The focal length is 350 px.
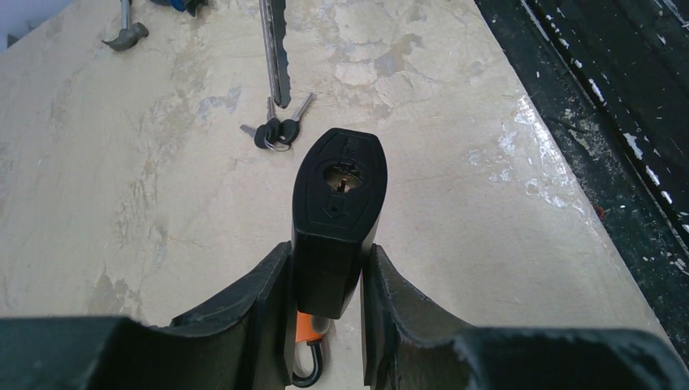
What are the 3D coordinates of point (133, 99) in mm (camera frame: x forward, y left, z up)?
(430, 269, 122)

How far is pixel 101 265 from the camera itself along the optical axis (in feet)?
1.208

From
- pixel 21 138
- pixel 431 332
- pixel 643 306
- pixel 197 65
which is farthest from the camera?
pixel 21 138

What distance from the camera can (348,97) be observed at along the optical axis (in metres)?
0.312

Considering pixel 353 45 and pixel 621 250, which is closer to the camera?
pixel 621 250

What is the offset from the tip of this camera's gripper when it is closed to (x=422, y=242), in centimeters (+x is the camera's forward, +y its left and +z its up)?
(10.5, -6.0, -0.8)

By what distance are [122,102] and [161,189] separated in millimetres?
159

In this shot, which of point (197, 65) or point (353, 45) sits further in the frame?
point (197, 65)

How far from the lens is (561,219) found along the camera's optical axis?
22.5cm

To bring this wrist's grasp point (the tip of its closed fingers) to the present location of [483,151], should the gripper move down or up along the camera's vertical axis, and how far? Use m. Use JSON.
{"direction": "up", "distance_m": 0.058}

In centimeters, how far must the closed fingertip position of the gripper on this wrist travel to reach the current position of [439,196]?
13.5

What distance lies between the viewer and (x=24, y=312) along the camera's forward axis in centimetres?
39.2

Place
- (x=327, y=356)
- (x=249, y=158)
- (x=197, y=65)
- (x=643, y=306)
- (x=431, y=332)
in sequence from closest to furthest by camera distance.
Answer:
(x=431, y=332) → (x=643, y=306) → (x=327, y=356) → (x=249, y=158) → (x=197, y=65)

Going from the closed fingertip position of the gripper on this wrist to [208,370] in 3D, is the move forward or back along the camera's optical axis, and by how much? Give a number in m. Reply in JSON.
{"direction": "back", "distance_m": 0.095}

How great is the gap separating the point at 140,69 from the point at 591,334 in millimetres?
533

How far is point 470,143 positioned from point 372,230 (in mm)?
186

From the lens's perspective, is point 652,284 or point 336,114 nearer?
point 652,284

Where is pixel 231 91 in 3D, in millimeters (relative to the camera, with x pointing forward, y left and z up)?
(369, 125, 113)

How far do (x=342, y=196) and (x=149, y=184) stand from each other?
1.128 ft

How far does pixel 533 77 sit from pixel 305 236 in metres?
0.243

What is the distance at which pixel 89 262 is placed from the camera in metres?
0.376

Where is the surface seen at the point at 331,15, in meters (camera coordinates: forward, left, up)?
(0.348, 0.019, 0.182)

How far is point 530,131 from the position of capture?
24.8 cm

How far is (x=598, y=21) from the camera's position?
0.812ft

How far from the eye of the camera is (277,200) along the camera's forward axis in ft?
1.015

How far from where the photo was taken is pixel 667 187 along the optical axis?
0.206m

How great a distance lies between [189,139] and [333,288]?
0.321m
